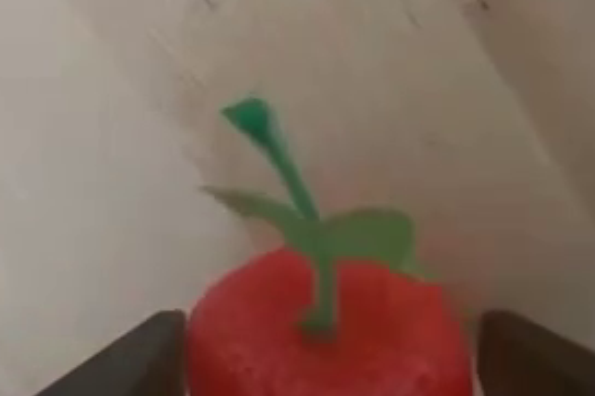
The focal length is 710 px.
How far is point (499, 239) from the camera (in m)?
0.111
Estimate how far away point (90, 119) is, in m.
0.123
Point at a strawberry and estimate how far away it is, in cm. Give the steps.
Position in the image: (329, 377)
Edges: (203, 296), (466, 340)
Apparent span = √((466 - 203)² + (340 - 296)²) = 267 px
True span ≈ 3.8 cm
Distance from the camera = focal length × true span / apparent span = 710 × 3.8 / 267 = 10.1 cm
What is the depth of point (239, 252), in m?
0.126
